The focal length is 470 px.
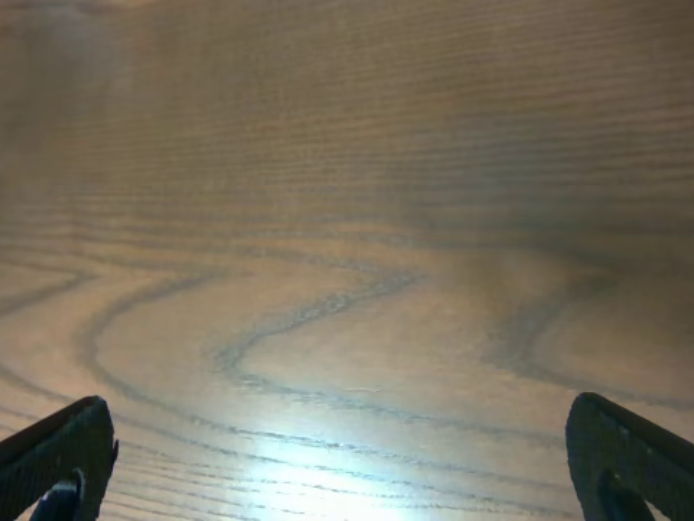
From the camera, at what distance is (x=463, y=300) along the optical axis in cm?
21.2

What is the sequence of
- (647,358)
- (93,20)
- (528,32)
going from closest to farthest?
1. (647,358)
2. (528,32)
3. (93,20)

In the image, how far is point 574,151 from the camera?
0.680ft

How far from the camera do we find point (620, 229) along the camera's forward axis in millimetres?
198

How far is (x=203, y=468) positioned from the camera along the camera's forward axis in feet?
0.78

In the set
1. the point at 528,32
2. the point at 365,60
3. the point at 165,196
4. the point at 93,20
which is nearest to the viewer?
the point at 528,32

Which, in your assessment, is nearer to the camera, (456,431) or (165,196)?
(456,431)

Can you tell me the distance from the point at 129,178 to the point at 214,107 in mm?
69

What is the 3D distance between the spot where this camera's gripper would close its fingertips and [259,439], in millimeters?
152

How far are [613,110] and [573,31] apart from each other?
1.68 inches

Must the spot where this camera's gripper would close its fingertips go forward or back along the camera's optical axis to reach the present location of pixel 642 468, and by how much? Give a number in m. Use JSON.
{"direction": "back", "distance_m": 0.021}

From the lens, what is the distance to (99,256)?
0.28 m

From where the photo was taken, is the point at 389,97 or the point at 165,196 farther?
the point at 165,196

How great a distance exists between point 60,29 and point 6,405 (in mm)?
254

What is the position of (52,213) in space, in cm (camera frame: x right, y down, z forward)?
(-19.0, -3.0, 29.4)

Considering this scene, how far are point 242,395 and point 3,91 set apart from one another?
0.28m

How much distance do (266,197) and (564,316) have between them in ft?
0.51

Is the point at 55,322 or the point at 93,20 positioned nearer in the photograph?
the point at 55,322

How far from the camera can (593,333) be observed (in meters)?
0.20

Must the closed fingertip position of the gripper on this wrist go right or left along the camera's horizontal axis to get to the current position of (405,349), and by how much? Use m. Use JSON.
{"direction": "right", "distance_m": 0.030}

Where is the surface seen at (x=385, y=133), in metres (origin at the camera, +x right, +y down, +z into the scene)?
(0.019, -0.063, 0.235)

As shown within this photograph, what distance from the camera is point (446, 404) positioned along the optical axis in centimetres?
20.8

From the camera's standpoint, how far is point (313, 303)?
9.18 inches

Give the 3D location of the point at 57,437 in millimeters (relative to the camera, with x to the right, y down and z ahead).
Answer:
(-48, 29, 76)

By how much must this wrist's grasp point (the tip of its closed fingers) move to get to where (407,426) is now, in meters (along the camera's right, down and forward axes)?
(0.030, 0.040, 0.117)

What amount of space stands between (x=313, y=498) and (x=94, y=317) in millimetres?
163

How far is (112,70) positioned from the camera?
0.30 metres
